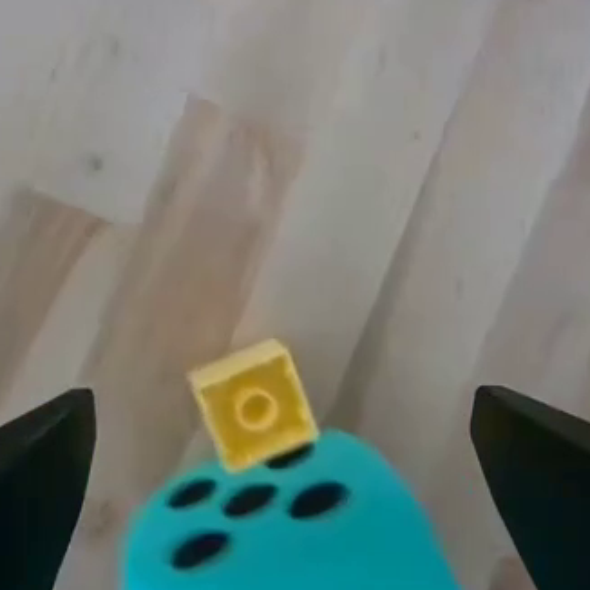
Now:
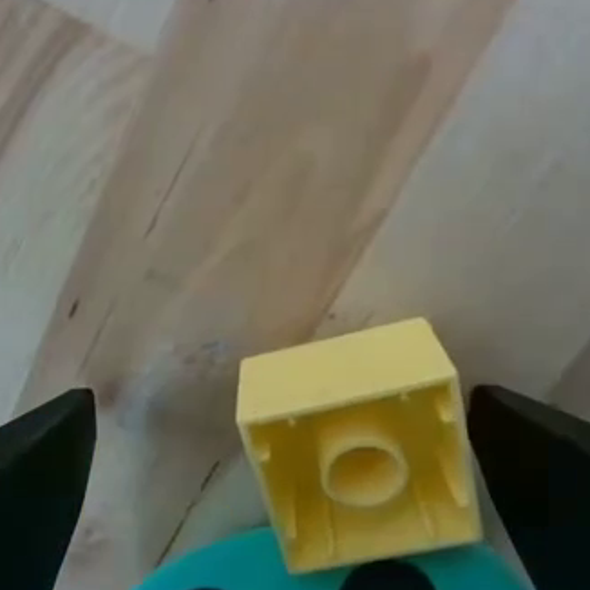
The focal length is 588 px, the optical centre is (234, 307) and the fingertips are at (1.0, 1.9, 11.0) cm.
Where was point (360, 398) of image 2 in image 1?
[249, 367]
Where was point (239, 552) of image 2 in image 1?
[206, 468]
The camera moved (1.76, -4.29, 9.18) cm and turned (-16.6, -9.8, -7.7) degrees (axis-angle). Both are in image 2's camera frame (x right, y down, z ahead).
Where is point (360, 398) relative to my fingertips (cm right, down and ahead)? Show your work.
In image 1: (249, 367)
Lens distortion: small
Without the rotation = (249, 367) rotated by (16.6, 9.8, 7.7) degrees = (356, 203)
Parallax in y = 203 − 398 = -195 px
Pixels from centre = 203 − 307 = -104 px
Depth = (focal length × move down − pixels from centre × move ahead) ÷ parallax = (588 × (-4.29) − (-104) × 9.18) ÷ (-195) = (-2522.52 − (-954.72)) ÷ (-195) = -1567.8 ÷ (-195) = 8.0 cm
Right of the camera = (x − centre x) × depth ÷ focal length = (360 − 234) × 8.0 ÷ 588 = 1.7 cm
Down from the camera = (y − centre y) × depth ÷ focal length = (398 − 307) × 8.0 ÷ 588 = 1.2 cm
Offset = (right, down, depth) − fingertips = (1.7, 1.2, 8.0) − (1.0, 1.9, 11.0) = (0.7, -0.7, -3.0) cm
If I closed now, would that point be between the fingertips? maybe
